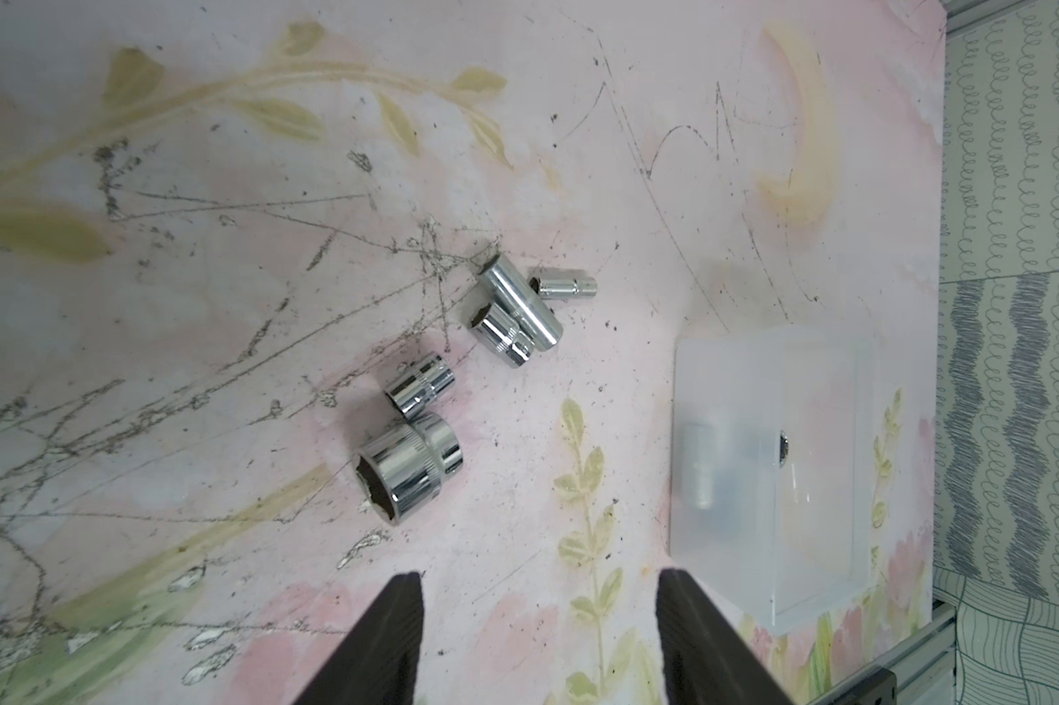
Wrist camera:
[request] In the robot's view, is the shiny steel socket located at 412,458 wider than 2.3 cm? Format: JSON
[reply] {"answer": true}
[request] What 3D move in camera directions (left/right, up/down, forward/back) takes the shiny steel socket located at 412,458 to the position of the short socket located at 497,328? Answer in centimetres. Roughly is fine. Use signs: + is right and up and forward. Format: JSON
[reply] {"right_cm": 3, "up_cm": 5, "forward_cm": 4}
